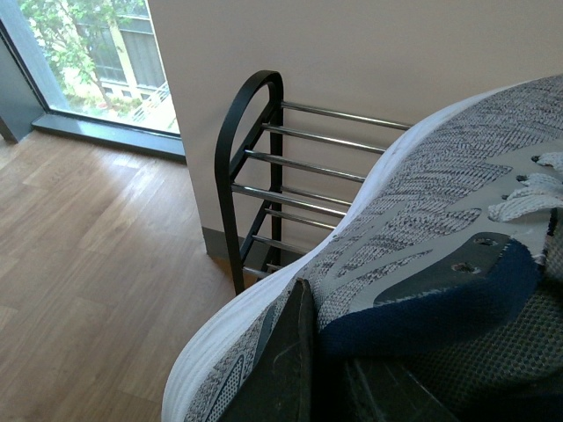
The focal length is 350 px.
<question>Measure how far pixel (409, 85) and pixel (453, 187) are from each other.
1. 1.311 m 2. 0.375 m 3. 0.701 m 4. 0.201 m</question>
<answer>2</answer>
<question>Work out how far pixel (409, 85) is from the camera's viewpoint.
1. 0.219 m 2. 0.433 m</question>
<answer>2</answer>
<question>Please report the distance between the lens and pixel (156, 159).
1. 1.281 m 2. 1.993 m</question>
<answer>1</answer>
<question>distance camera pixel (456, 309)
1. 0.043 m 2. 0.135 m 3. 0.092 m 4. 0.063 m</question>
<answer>4</answer>
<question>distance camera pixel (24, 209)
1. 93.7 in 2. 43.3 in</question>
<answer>2</answer>
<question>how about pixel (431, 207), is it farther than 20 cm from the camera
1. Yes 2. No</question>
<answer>2</answer>
